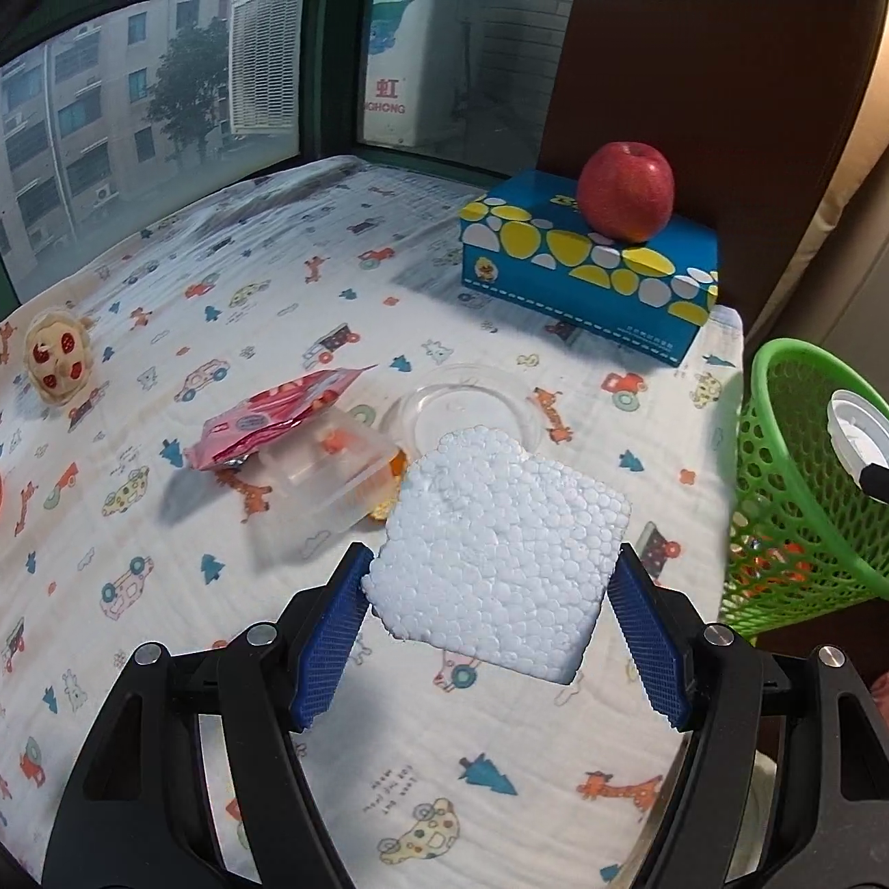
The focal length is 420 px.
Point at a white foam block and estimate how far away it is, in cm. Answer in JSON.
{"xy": [497, 556], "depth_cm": 10.5}
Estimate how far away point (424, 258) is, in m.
0.411
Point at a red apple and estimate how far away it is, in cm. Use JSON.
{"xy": [626, 183], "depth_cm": 25.9}
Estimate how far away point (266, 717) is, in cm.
5.1
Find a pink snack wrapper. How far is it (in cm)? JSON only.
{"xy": [269, 415], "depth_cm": 23.5}
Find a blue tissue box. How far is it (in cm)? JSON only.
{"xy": [531, 251], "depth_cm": 31.9}
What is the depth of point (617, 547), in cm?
10.8
